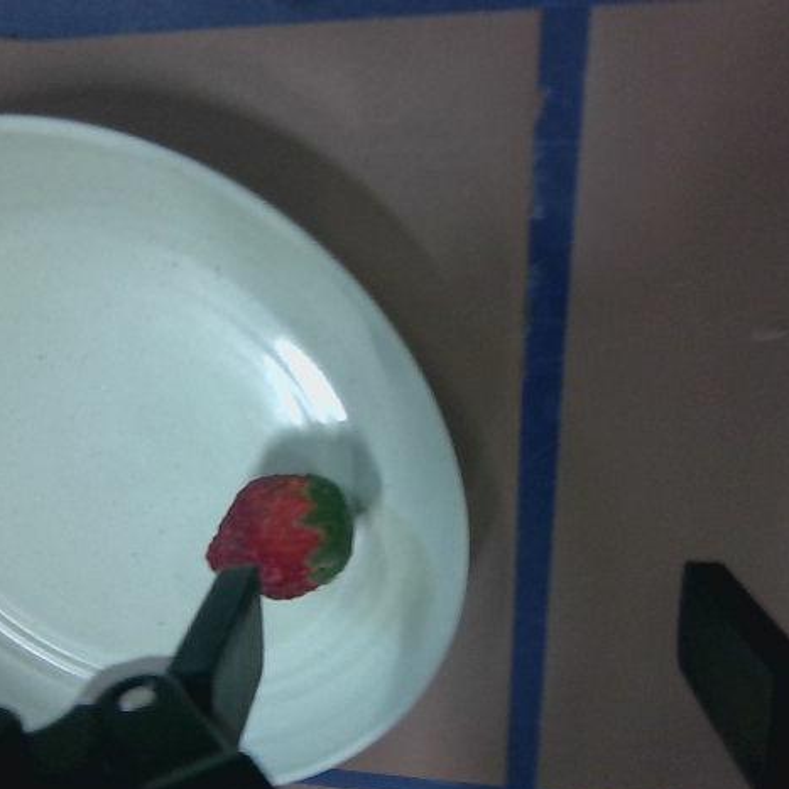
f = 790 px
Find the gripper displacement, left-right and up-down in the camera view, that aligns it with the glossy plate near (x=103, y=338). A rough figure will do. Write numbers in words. left by ninety-two millimetres / up by forty-five millimetres
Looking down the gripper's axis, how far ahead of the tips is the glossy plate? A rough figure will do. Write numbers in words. fifty-three millimetres
